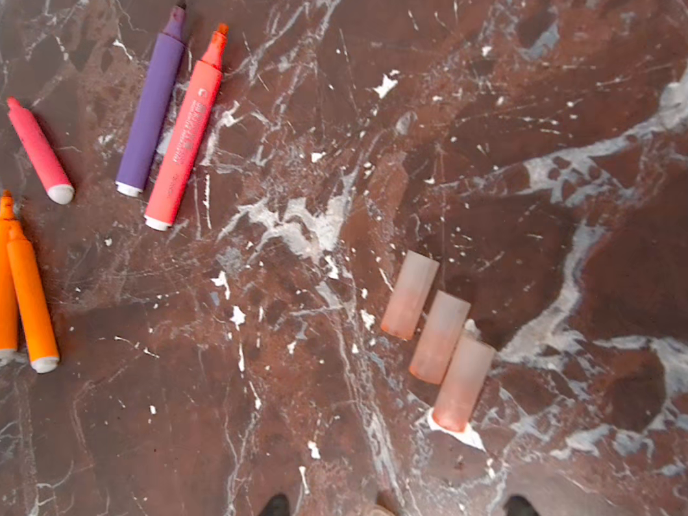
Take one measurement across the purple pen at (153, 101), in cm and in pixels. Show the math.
Physical size ≈ 12.3 cm
Opposite edges: (127, 195), (183, 0)
Apparent size = √((183 − 127)² + (195 − 0)²) = 203 px
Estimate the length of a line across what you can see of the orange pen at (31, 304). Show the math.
Physical size ≈ 11.4 cm
Opposite edges: (12, 225), (47, 371)
Apparent size = √((47 − 12)² + (371 − 225)²) = 150 px
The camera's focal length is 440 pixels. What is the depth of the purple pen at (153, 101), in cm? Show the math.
Distance from the camera = focal length × physical size / apparent size = 440 × 12.3 / 203 = 26.7 cm
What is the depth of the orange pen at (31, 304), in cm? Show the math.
Distance from the camera = focal length × physical size / apparent size = 440 × 11.4 / 150 = 33.4 cm
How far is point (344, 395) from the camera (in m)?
0.215
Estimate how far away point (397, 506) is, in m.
0.198
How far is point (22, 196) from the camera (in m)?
0.351
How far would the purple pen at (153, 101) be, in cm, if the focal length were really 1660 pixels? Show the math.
Distance from the camera = focal length × physical size / apparent size = 1660 × 12.3 / 203 = 100.6 cm
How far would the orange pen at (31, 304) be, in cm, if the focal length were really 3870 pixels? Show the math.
Distance from the camera = focal length × physical size / apparent size = 3870 × 11.4 / 150 = 294.1 cm
